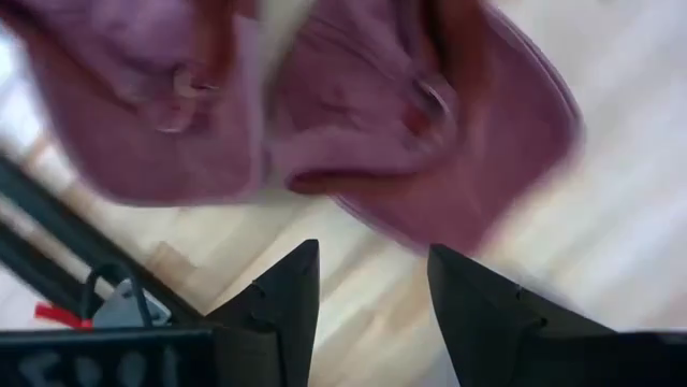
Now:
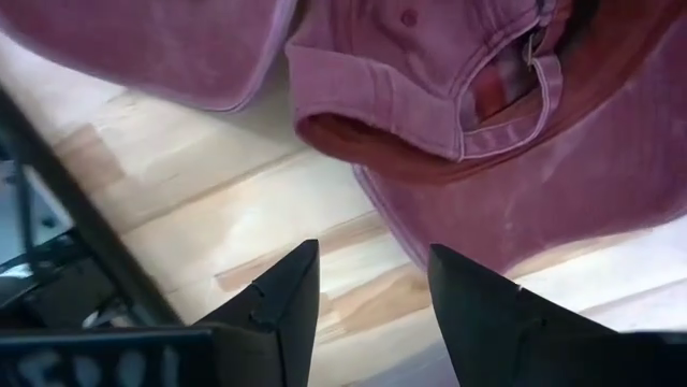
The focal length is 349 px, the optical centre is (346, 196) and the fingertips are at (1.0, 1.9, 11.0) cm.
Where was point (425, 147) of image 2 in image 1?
[382, 172]
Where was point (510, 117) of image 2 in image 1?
[436, 129]
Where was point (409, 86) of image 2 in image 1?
[357, 135]
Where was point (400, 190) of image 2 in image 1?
[375, 204]
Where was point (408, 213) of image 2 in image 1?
[387, 217]
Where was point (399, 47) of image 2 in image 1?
[340, 113]
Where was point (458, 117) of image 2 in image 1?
[401, 142]
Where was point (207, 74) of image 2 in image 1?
[225, 179]
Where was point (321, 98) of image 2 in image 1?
[297, 164]
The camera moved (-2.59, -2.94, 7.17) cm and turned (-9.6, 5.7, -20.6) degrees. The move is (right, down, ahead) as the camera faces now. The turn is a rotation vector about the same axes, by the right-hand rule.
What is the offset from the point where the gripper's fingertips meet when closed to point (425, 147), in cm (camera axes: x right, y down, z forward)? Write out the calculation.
Match in image 1: (382, 172)
Lens distortion: small
Corrected for the turn = (382, 172) rotated by (9.6, -5.7, 20.6) degrees = (365, 122)
Shift in x = 365 − 425 = -60 px
Pixels from centre = 365 − 346 = 19 px
Depth = (focal length × move right − pixels from centre × move ahead) ÷ shift = (349 × (-2.59) − 19 × 7.17) ÷ (-60) = (-903.91 − 136.23) ÷ (-60) = -1040.14 ÷ (-60) = 17.3 cm
Right of the camera = (x − centre x) × depth ÷ focal length = (425 − 346) × 17.3 ÷ 349 = 3.9 cm
Down from the camera = (y − centre y) × depth ÷ focal length = (147 − 196) × 17.3 ÷ 349 = -2.4 cm
From the fingertips = (right, down, depth) − fingertips = (3.9, -2.4, 17.3) − (1.0, 1.9, 11.0) = (2.9, -4.3, 6.3) cm
Between the fingers? no
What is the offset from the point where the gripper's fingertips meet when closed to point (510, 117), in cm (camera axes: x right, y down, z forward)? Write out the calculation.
Match in image 1: (436, 129)
Lens distortion: small
Corrected for the turn = (436, 129) rotated by (9.6, -5.7, 20.6) degrees = (432, 101)
Shift in x = 432 − 510 = -78 px
Pixels from centre = 432 − 346 = 86 px
Depth = (focal length × move right − pixels from centre × move ahead) ÷ shift = (349 × (-2.59) − 86 × 7.17) ÷ (-78) = (-903.91 − 616.62) ÷ (-78) = -1520.53 ÷ (-78) = 19.5 cm
Right of the camera ≈ 9.3 cm
Down from the camera ≈ -4.5 cm
From the fingertips = (right, down, depth) − fingertips = (9.3, -4.5, 19.5) − (1.0, 1.9, 11.0) = (8.3, -6.4, 8.5) cm
Between the fingers? no
